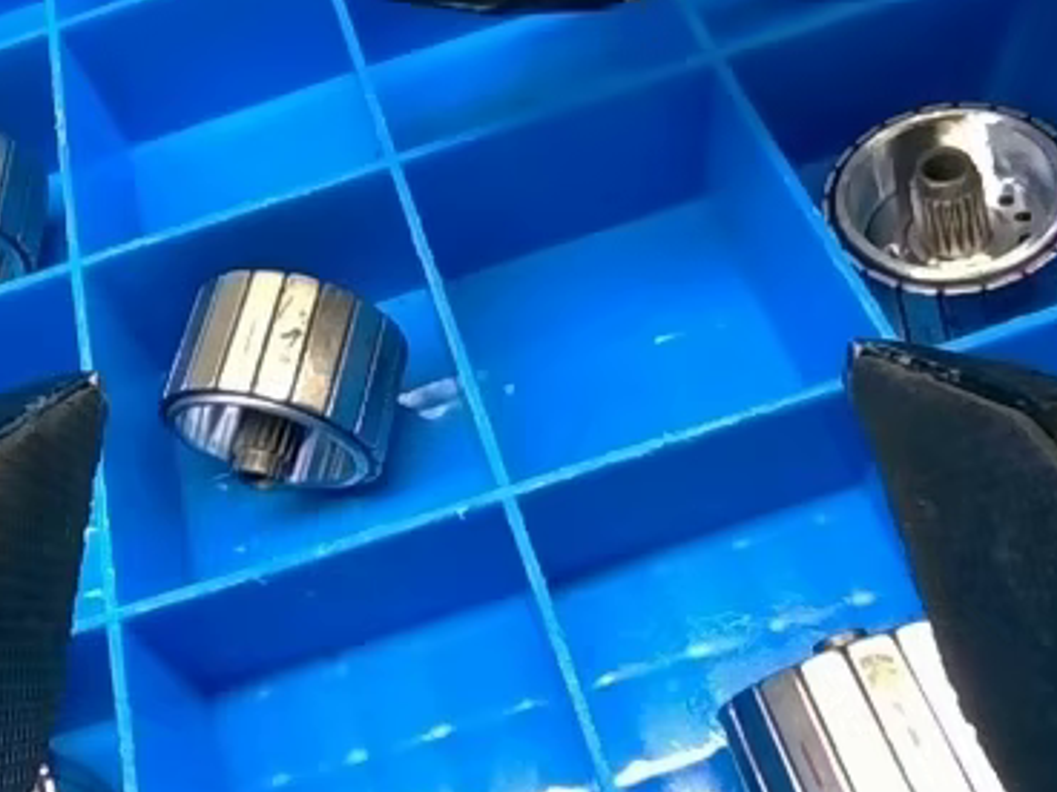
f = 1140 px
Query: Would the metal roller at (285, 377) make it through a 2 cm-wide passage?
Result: no
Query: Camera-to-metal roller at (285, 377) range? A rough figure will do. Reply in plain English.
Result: The metal roller at (285, 377) sits about 16 cm away.
